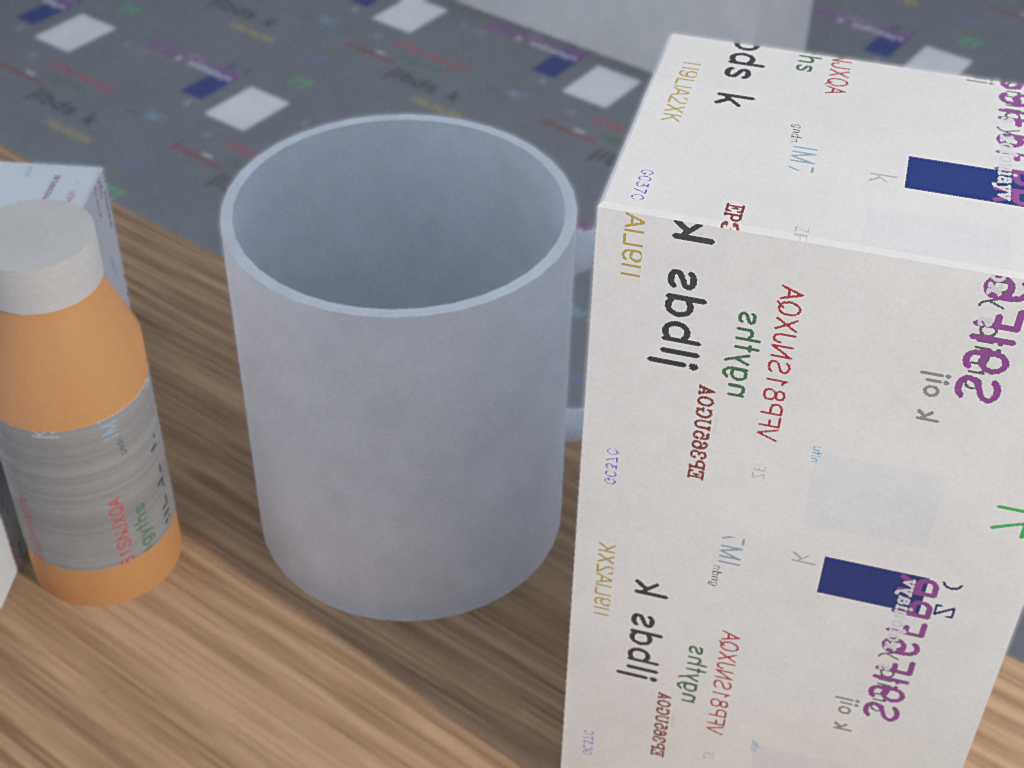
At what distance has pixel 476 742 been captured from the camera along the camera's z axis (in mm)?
382

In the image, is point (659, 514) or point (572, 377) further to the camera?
point (572, 377)

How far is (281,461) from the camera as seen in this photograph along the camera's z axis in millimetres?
389

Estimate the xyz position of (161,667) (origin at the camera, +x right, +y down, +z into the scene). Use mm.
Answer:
(-95, 77, 399)

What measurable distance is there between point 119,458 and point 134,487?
1.3cm

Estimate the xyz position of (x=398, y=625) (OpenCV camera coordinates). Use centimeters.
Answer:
(-3.2, 6.8, 41.1)

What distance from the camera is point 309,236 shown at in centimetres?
41.9

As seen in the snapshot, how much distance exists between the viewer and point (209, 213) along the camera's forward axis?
172.5 centimetres

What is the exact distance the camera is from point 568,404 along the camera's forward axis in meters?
1.483

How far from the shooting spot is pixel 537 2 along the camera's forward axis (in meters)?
2.040

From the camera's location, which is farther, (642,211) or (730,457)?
(730,457)

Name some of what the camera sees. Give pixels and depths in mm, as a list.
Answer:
- mug [405,402]: 358 mm

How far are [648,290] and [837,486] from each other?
5.5 cm

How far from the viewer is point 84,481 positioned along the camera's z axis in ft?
1.257

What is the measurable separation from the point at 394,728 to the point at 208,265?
21.6 cm

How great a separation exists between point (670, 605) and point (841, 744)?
54 millimetres

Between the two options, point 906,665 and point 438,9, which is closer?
point 906,665

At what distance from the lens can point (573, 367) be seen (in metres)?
1.526
